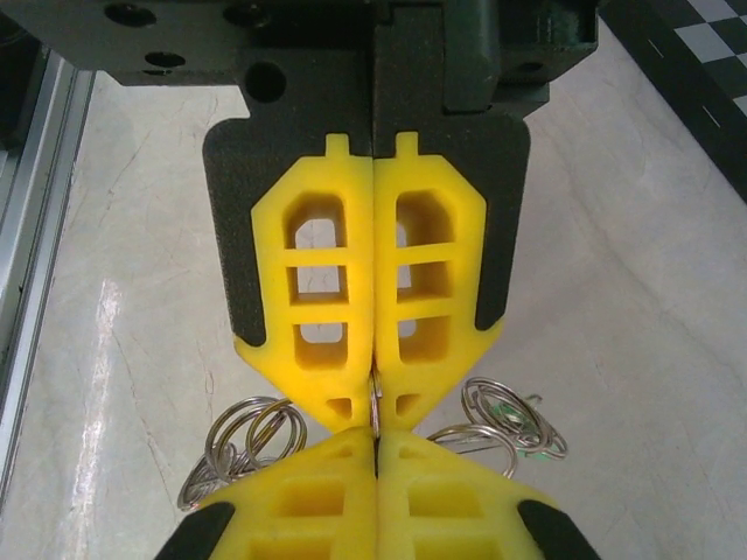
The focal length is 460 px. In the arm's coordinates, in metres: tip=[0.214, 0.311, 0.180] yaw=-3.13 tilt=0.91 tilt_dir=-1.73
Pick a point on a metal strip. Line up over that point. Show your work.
Metal strip: at (37, 198)
Where the gripper would land: (310, 477)
Offset right in the picture: about -0.174 m
Offset up in the picture: about 0.158 m
Picture right, in the arm's axes = (cos(yaw), sin(yaw)) = (cos(-3.13), sin(-3.13)) = (-1.000, -0.012)
Picture up, in the arm's axes = (-sin(yaw), cos(yaw)) = (0.012, -1.000)
Move = offset right * picture right + offset up * picture up = -0.174 * (-1.000, -0.012) + 0.158 * (0.012, -1.000) = (0.176, -0.156) m
Target = tip + move = (0.214, 0.311) + (0.176, -0.156) = (0.390, 0.155) m
Distance to move = sqrt(0.176^2 + (-0.156)^2) = 0.235 m
Lined up to begin with (within 0.02 m)? 0.235 >= 0.02, so no
